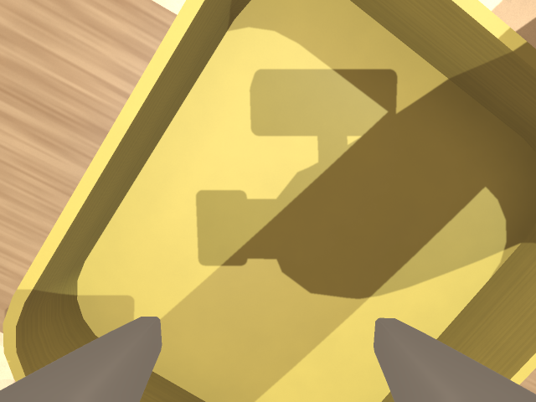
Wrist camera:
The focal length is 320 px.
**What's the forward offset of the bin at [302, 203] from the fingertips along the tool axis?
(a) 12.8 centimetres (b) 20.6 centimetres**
a

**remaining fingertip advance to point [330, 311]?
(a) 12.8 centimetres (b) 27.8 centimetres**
a

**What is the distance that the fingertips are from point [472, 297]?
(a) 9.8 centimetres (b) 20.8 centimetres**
b

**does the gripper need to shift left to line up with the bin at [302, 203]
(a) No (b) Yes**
a

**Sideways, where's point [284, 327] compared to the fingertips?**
right by 1.2 centimetres

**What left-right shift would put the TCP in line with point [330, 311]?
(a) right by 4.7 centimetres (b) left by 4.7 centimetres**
a

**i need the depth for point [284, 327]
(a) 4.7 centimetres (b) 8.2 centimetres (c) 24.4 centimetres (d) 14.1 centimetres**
c

